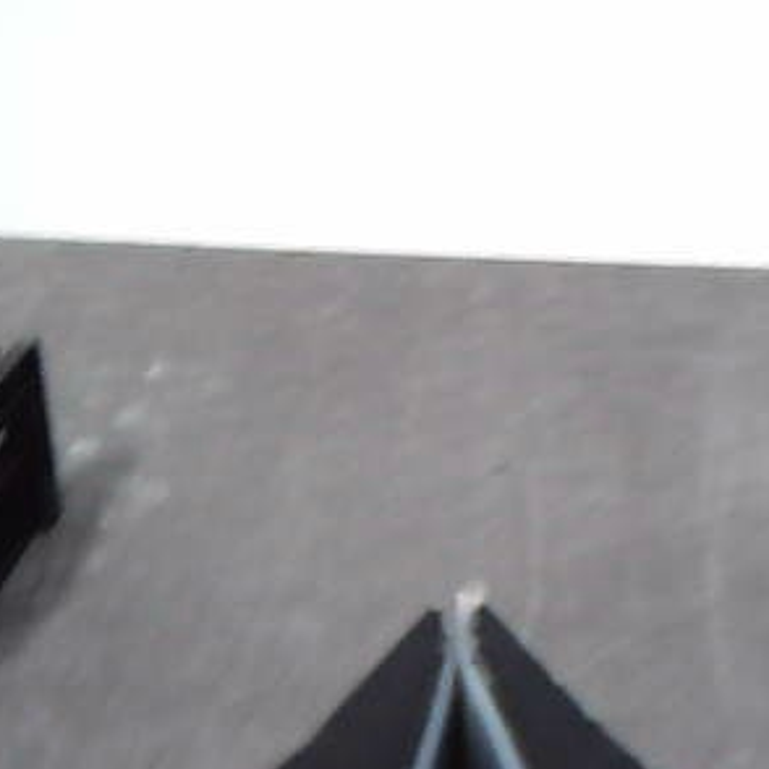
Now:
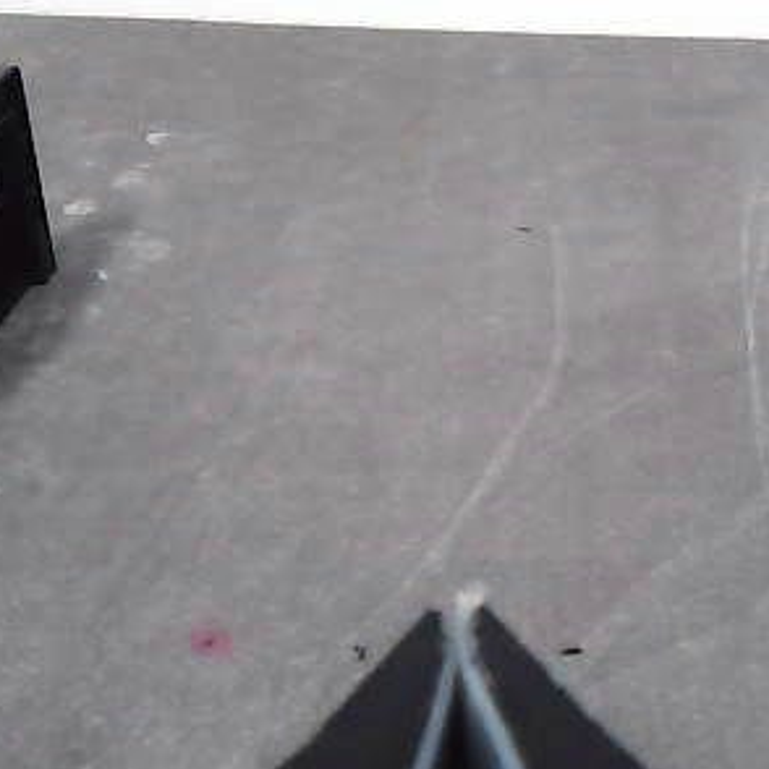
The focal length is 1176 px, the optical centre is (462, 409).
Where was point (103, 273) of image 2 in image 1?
[104, 518]
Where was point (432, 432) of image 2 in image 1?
hidden
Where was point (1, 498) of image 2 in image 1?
[7, 766]
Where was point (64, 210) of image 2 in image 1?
[67, 451]
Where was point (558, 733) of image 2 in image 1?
on the gripper
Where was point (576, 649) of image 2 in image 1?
out of view
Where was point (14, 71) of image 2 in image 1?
[32, 349]
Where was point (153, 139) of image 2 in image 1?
[152, 374]
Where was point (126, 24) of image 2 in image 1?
[129, 249]
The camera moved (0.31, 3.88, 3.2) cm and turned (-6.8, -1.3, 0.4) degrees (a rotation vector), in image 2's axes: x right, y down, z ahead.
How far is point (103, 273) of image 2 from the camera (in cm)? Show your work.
Same point in image 1: (104, 518)
Lens distortion: small
With the camera's turn undone = (104, 518) rotated by (6.8, 1.3, -0.4) degrees = (135, 380)
Shift in y = 380 - 273 = 107 px
Pixels from centre = 380 - 409 = -29 px
Depth = (focal length * move down - pixels from centre * move ahead) / shift = (1176 * 3.88 - (-29) * 3.2) / 107 = (4562.88 - (-92.8)) / 107 = 4655.68 / 107 = 43.5 cm
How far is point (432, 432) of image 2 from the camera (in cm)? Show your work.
Same point in image 1: hidden, so can't triangulate
Depth by eye: about 36.2 cm
